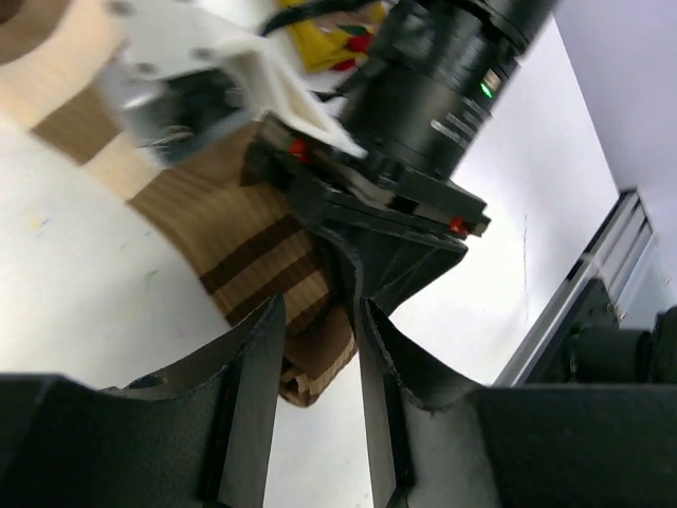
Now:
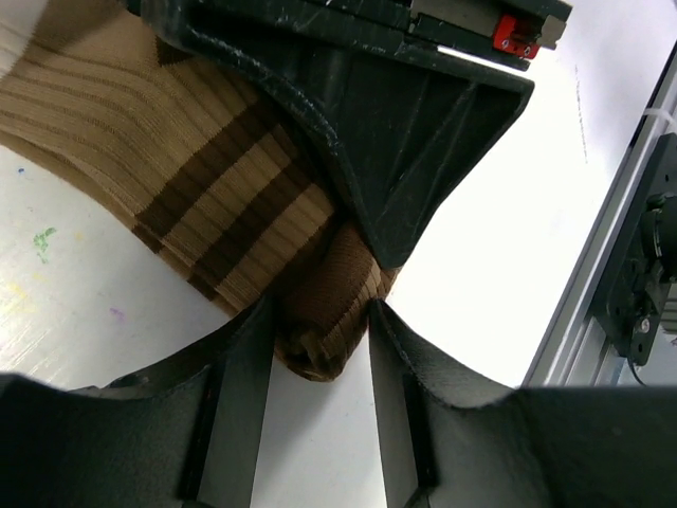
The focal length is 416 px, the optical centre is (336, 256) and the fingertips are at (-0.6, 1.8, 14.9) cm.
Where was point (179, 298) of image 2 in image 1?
[218, 328]
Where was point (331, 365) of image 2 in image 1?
[311, 399]
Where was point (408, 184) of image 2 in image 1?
[387, 290]
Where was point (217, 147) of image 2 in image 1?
[262, 239]
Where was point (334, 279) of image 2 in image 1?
[324, 341]
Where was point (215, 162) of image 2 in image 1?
[259, 247]
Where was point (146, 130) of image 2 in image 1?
[224, 222]
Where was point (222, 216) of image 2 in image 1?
[257, 281]
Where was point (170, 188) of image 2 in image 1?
[230, 259]
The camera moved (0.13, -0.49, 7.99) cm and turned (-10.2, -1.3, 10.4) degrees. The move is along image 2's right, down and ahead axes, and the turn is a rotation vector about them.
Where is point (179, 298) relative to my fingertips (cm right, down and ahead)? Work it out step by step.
Match in image 1: (218, 328)
Lens distortion: small
Corrected for the turn = (218, 328) rotated by (10.2, 1.3, -10.4) degrees = (238, 272)
Parallax in x = 238 - 179 = 59 px
Pixels from centre = 238 - 336 = -98 px
Depth = (focal length · move right - pixels from centre · move ahead) / parallax = (416 · 0.13 - (-98) · 7.99) / 59 = (54.08 - (-783.02)) / 59 = 837.1 / 59 = 14.2 cm
Right of the camera = (x - centre x) · depth / focal length = (179 - 336) · 14.2 / 416 = -5.4 cm
Down from the camera = (y - centre y) · depth / focal length = (298 - 256) · 14.2 / 416 = 1.4 cm
Offset = (right, down, depth) - fingertips = (-5.4, 1.4, 14.2) - (-0.6, 1.8, 14.9) = (-4.8, -0.4, -0.7) cm
Would the fingertips close on that exact spot? maybe
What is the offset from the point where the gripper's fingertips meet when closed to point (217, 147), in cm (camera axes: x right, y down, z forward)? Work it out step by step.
Match in image 1: (262, 239)
Lens distortion: small
Corrected for the turn = (262, 239) rotated by (10.2, 1.3, -10.4) degrees = (262, 177)
Parallax in x = 262 - 217 = 45 px
Pixels from centre = 262 - 336 = -74 px
Depth = (focal length · move right - pixels from centre · move ahead) / parallax = (416 · 0.13 - (-74) · 7.99) / 45 = (54.08 - (-591.26)) / 45 = 645.34 / 45 = 14.3 cm
Right of the camera = (x - centre x) · depth / focal length = (217 - 336) · 14.3 / 416 = -4.1 cm
Down from the camera = (y - centre y) · depth / focal length = (147 - 256) · 14.3 / 416 = -3.7 cm
Offset = (right, down, depth) - fingertips = (-4.1, -3.7, 14.3) - (-0.6, 1.8, 14.9) = (-3.5, -5.5, -0.6) cm
Would the fingertips close on that exact spot? no
